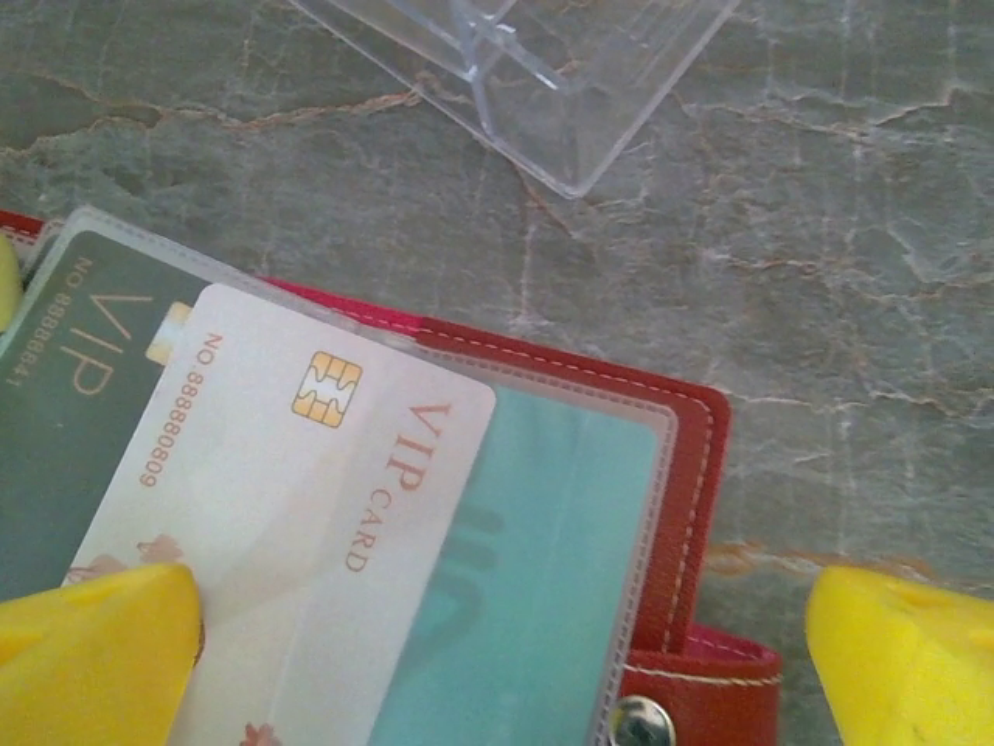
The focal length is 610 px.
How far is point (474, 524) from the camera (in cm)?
9.7
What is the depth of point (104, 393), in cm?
10.1
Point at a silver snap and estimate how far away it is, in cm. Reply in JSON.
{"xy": [640, 723], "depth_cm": 9.3}
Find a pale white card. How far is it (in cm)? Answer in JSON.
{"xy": [298, 462], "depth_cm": 9.8}
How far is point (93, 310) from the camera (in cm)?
10.5
